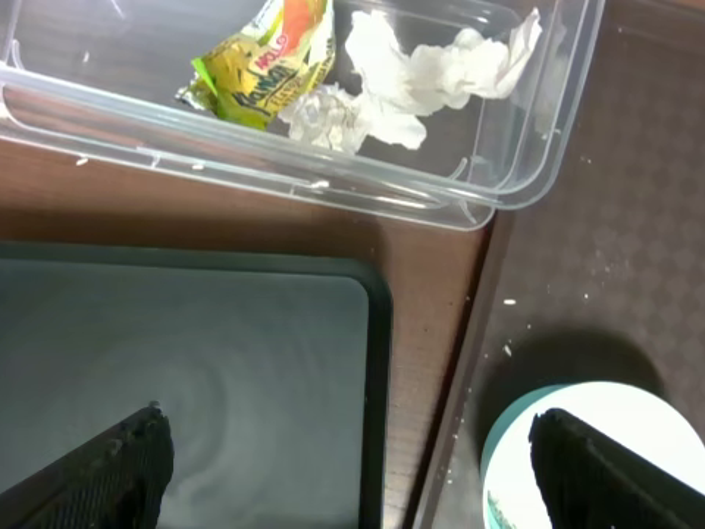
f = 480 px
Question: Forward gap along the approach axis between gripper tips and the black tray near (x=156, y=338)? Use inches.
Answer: about 6.5 in

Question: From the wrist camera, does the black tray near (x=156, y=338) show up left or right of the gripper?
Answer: left

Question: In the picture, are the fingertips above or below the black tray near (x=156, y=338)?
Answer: below

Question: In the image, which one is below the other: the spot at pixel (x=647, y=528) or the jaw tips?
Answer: the spot at pixel (x=647, y=528)

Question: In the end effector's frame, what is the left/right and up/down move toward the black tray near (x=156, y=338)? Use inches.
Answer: left 4.5 in, down 3.6 in

